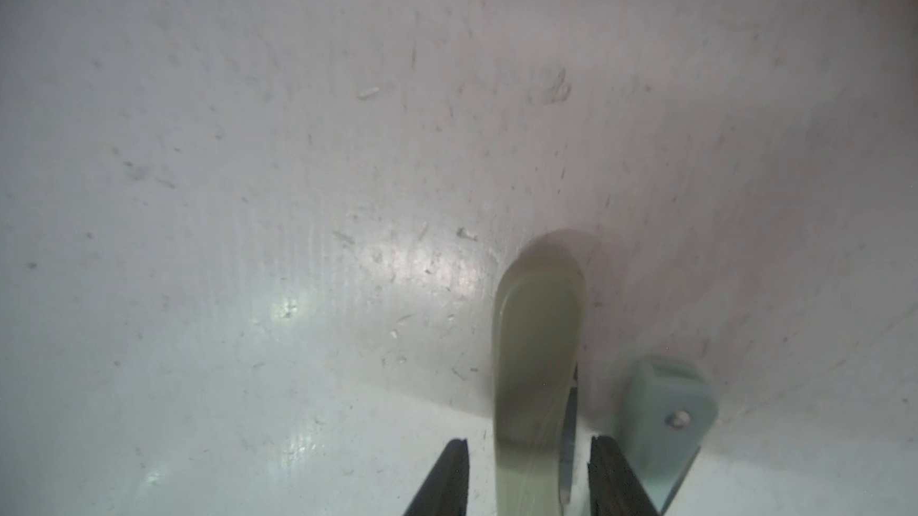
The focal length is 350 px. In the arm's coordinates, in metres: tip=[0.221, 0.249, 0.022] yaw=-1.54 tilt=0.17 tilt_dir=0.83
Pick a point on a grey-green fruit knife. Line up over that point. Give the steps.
Grey-green fruit knife: at (536, 360)
Spot straight below the gripper: (517, 450)
Offset right in the image ≈ 0.005 m
Offset up in the image ≈ 0.028 m
Image right, in the arm's axes = (cos(yaw), sin(yaw)) = (cos(-1.54), sin(-1.54)) = (0.031, -1.000)
Image up, in the arm's axes = (-sin(yaw), cos(yaw)) = (1.000, 0.031)
Move = offset right * image right + offset up * image up = 0.005 * (0.031, -1.000) + 0.028 * (1.000, 0.031) = (0.028, -0.004) m
Target = tip + move = (0.221, 0.249) + (0.028, -0.004) = (0.249, 0.245) m
Distance to move = sqrt(0.028^2 + (-0.004)^2) = 0.028 m
Lined up to begin with (within 0.02 m)? 0.028 >= 0.02, so no
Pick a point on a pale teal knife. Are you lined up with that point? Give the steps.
Pale teal knife: at (668, 413)
Spot straight below the gripper: (517, 450)
Offset right in the image ≈ 0.037 m
Offset up in the image ≈ 0.014 m
Image right, in the arm's axes = (cos(yaw), sin(yaw)) = (cos(-1.54), sin(-1.54)) = (0.031, -1.000)
Image up, in the arm's axes = (-sin(yaw), cos(yaw)) = (1.000, 0.031)
Move = offset right * image right + offset up * image up = 0.037 * (0.031, -1.000) + 0.014 * (1.000, 0.031) = (0.015, -0.037) m
Target = tip + move = (0.221, 0.249) + (0.015, -0.037) = (0.236, 0.212) m
Distance to move = sqrt(0.015^2 + (-0.037)^2) = 0.040 m
Lined up (within 0.02 m)? 0.040 >= 0.02, so no
